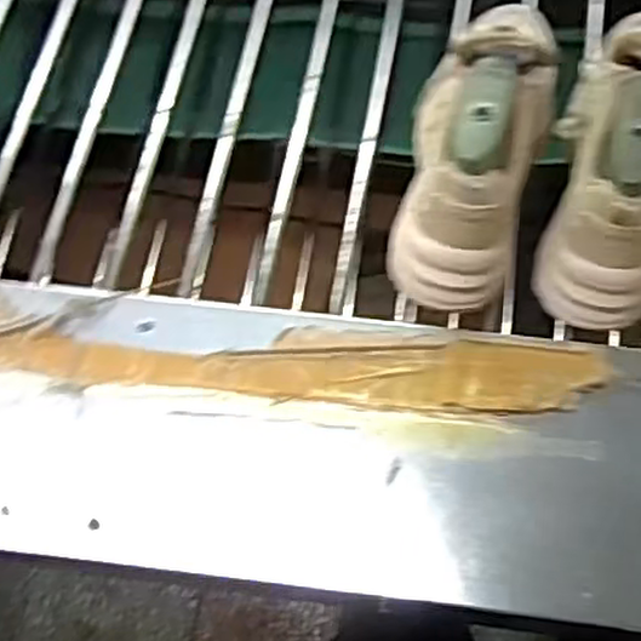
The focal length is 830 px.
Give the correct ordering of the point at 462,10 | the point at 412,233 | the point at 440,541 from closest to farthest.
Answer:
the point at 440,541 → the point at 412,233 → the point at 462,10

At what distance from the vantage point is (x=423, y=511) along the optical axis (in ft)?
2.057

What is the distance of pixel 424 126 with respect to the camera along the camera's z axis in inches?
33.57

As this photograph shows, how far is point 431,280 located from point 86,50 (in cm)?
52.0

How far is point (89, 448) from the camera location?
675mm

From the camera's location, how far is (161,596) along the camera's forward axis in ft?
4.396

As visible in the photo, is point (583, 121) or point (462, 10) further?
point (462, 10)

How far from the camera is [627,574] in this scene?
0.596m

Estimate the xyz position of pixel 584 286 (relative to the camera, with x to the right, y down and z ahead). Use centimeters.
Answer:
(23.4, -2.6, 73.5)

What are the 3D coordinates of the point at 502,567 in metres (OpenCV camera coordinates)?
(0.138, 0.186, 0.592)

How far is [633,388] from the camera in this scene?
66.0 centimetres

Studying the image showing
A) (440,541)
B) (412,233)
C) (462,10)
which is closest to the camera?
(440,541)

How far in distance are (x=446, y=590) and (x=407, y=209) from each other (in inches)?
13.36

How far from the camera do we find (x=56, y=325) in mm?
745

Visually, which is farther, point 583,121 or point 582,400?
point 583,121

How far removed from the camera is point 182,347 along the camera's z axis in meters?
0.721

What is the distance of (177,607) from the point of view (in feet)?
4.365

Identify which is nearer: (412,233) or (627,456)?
(627,456)

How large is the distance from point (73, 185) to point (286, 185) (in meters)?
0.220

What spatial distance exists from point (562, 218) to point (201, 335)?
12.99 inches

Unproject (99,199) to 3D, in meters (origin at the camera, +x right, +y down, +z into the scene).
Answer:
(-0.262, -0.134, 1.066)

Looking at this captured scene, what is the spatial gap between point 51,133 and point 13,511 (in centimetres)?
48.9

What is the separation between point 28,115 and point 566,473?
698 mm
